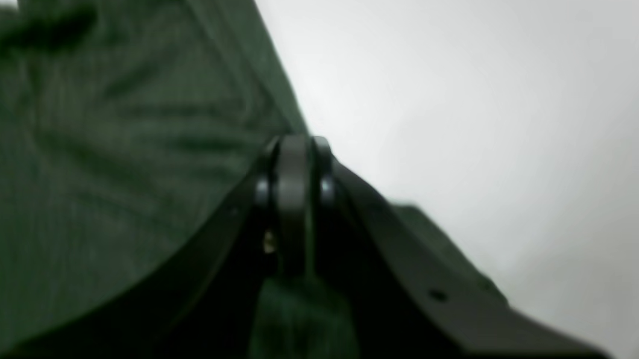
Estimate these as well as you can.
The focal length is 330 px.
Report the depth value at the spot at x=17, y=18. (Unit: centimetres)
14.8 centimetres.
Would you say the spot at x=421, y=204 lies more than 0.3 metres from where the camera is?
No.
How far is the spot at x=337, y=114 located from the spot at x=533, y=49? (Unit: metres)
0.116 metres.
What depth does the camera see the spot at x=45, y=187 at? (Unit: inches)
5.9 inches.
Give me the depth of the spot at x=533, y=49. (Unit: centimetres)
18.0 centimetres.
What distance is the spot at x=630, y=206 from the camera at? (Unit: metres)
0.184 metres.
